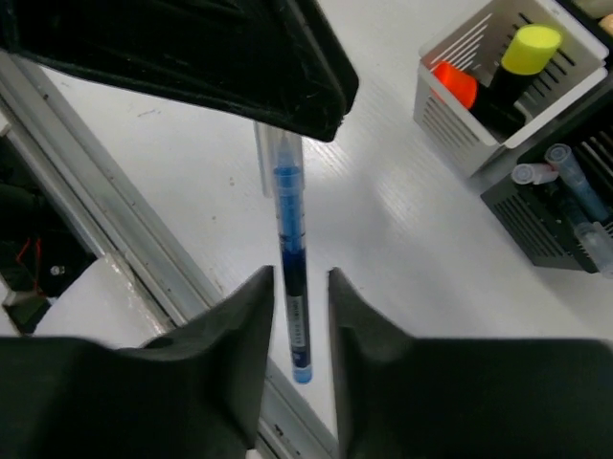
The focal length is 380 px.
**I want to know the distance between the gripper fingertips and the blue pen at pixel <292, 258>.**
1.5 centimetres, roughly.

